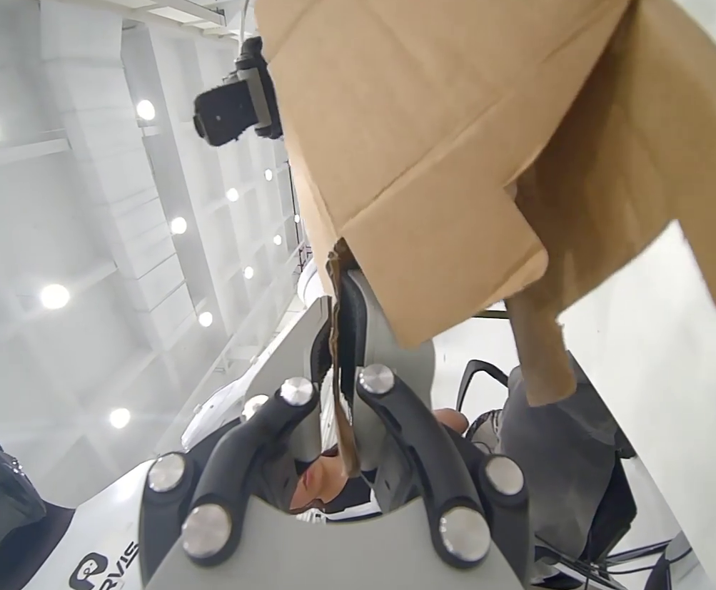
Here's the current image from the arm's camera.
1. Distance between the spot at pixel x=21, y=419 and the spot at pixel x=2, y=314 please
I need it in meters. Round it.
1.11
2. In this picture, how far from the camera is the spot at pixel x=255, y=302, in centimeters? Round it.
635
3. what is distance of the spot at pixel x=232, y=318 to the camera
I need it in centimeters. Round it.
579
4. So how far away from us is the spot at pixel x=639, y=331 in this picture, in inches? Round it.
14
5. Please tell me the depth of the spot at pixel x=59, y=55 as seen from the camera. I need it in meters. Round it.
3.25
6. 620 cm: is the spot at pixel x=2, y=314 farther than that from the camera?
nope
